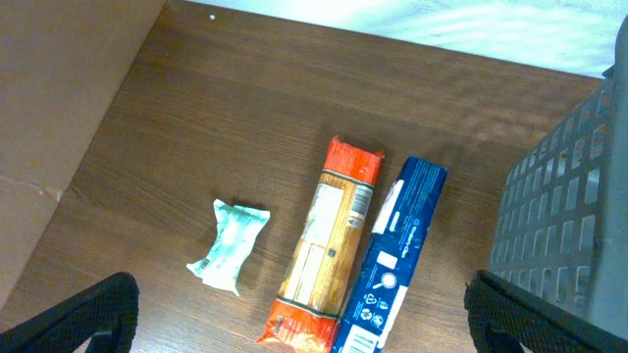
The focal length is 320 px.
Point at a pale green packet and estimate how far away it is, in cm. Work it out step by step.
Pixel: (240, 221)
Endpoints: (210, 286), (242, 205)
Span in the image = sqrt((242 - 210)^2 + (286 - 205)^2) = 87 px
Real span ≈ 11.7 cm
Depth = focal length * real span / span in the image = 320 * 11.7 / 87 = 43.0 cm
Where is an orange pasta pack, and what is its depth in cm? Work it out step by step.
Pixel: (308, 302)
Endpoints: (299, 239), (353, 259)
Span in the image = sqrt((353 - 299)^2 + (259 - 239)^2) = 58 px
Real span ≈ 7.7 cm
Depth = focal length * real span / span in the image = 320 * 7.7 / 58 = 42.5 cm
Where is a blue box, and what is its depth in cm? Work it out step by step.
Pixel: (404, 217)
Endpoints: (367, 252), (414, 269)
Span in the image = sqrt((414 - 367)^2 + (269 - 252)^2) = 50 px
Real span ≈ 5.8 cm
Depth = focal length * real span / span in the image = 320 * 5.8 / 50 = 37.1 cm
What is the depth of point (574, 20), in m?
0.419
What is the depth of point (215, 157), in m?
0.518
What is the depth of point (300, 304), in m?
0.406
